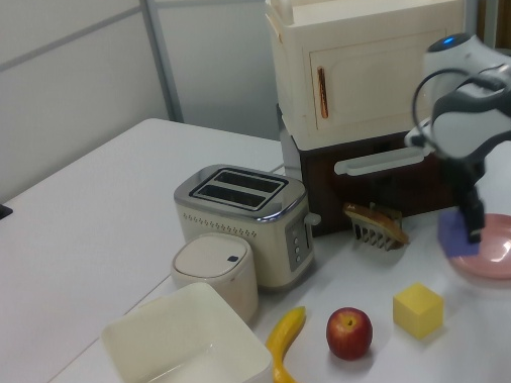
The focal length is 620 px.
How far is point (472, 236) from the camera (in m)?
1.059
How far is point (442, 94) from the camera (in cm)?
91.3
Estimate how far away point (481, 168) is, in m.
0.995
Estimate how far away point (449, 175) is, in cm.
100.2
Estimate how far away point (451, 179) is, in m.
1.004
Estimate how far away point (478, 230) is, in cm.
104.8
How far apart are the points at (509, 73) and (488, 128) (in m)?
0.115
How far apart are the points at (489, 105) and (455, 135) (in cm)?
6.3
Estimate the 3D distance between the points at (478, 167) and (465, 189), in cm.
4.3
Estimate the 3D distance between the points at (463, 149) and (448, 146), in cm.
2.0
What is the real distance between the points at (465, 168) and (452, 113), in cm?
19.4
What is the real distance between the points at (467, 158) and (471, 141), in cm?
3.4
